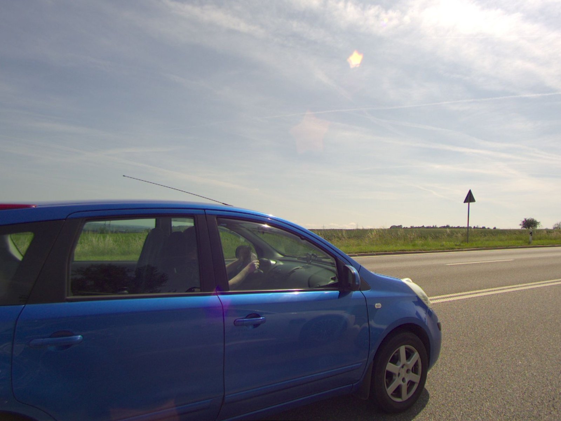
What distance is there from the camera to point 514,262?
11.6 m

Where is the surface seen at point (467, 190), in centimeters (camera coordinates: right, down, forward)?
(1080, -111, 2002)

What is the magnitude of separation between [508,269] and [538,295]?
3.90 m

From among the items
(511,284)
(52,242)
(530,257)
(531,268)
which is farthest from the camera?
(530,257)

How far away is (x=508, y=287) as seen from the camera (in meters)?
7.44

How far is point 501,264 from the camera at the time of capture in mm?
11192

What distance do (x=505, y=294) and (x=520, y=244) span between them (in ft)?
52.8

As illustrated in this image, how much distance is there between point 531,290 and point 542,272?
3.10 metres

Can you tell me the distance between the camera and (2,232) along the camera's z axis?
62.0 inches

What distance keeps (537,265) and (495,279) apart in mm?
4030

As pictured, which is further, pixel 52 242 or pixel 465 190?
pixel 465 190

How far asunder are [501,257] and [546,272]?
13.2ft

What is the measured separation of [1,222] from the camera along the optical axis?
5.47 ft

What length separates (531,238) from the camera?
22248 mm

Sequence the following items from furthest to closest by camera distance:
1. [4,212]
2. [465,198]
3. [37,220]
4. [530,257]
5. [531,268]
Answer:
[465,198]
[530,257]
[531,268]
[37,220]
[4,212]

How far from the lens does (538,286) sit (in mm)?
7636

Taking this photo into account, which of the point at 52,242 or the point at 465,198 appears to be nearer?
the point at 52,242

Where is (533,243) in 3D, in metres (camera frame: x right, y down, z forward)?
(15.28, 1.90, 20.96)

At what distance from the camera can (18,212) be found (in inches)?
81.6

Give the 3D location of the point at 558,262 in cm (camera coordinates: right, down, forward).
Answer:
(972, 174, 1216)

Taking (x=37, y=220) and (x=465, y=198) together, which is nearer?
(x=37, y=220)

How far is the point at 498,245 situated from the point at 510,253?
443cm

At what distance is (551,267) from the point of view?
10.7 metres
